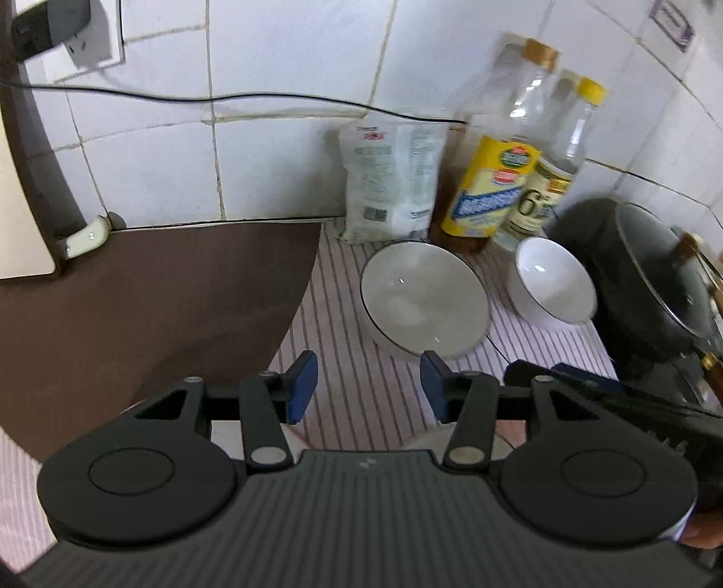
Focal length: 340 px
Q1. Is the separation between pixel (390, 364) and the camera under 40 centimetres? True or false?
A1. true

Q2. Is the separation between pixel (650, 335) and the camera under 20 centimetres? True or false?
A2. false

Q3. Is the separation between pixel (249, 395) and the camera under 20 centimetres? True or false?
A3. true

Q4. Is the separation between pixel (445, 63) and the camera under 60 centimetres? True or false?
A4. true

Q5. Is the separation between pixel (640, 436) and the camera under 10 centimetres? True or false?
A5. true

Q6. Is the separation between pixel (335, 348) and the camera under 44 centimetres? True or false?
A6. true

